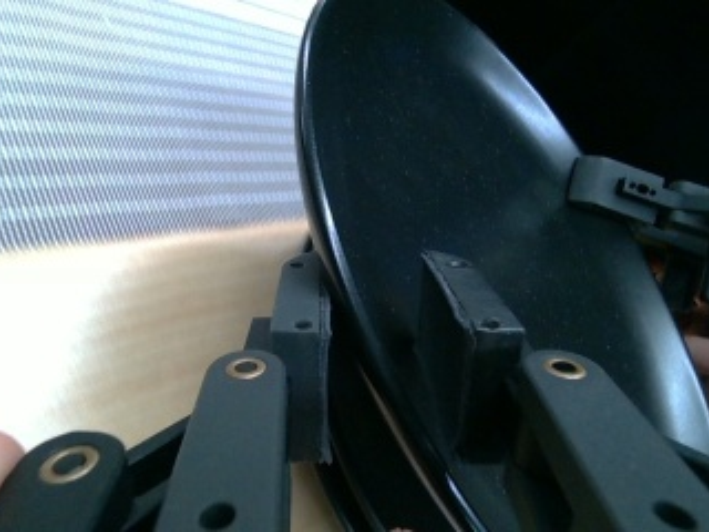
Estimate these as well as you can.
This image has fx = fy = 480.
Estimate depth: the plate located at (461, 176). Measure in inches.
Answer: 7.8 in
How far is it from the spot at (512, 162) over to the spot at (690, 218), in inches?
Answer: 3.4 in
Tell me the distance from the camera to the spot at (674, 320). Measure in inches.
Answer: 8.7 in
